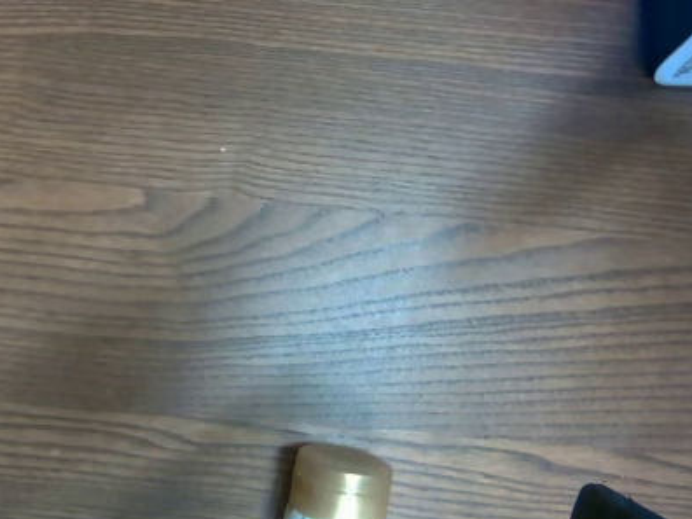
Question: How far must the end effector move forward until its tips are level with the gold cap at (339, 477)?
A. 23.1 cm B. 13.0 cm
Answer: B

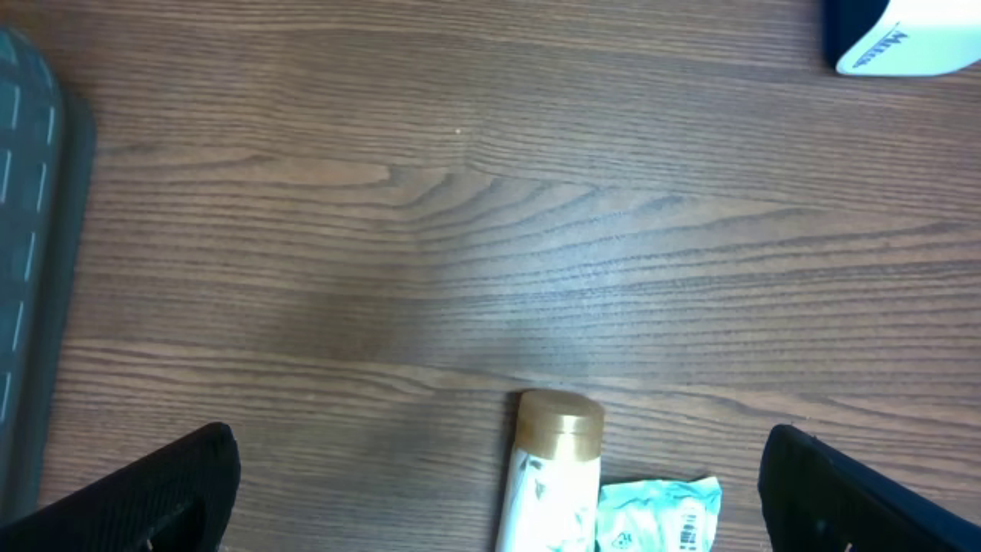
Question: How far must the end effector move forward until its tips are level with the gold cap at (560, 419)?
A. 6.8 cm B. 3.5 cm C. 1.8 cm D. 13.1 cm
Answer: D

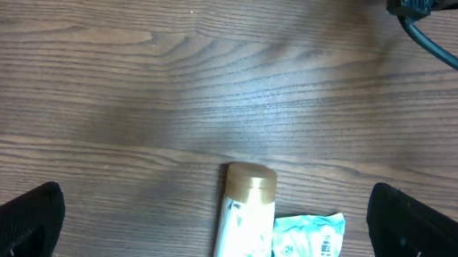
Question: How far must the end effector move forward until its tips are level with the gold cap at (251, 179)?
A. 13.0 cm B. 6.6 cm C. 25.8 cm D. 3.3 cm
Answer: A

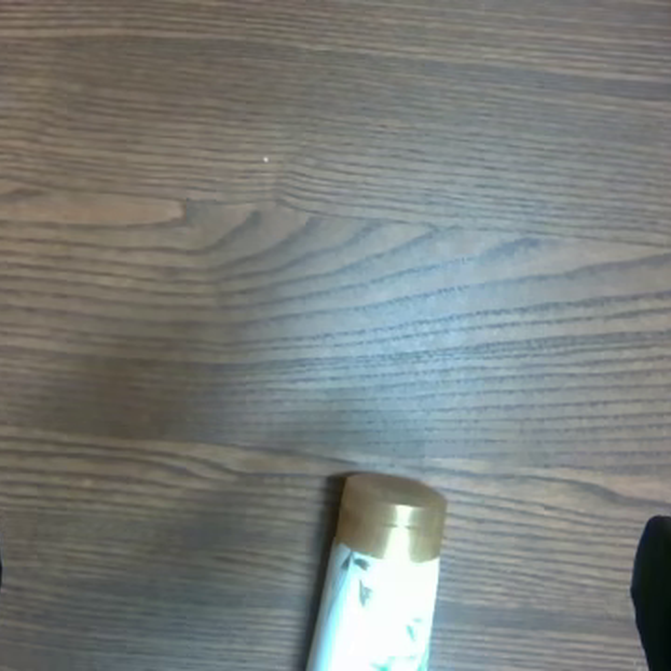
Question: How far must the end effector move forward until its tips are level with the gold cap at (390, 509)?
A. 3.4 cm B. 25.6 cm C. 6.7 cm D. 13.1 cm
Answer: D

